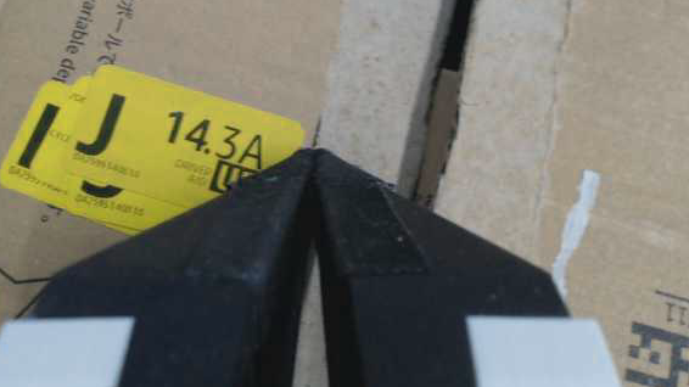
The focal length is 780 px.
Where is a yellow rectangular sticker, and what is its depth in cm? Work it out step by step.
Pixel: (169, 142)
Edge pixels: (168, 201), (201, 93)
Span in the image = sqrt((201 - 168)**2 + (201 - 93)**2) = 113 px
Real span ~ 2.3 cm
Distance from the camera = focal length * real span / span in the image = 780 * 2.3 / 113 = 15.9 cm
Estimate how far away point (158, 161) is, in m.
0.151
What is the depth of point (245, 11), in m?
0.160
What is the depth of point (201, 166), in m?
0.151
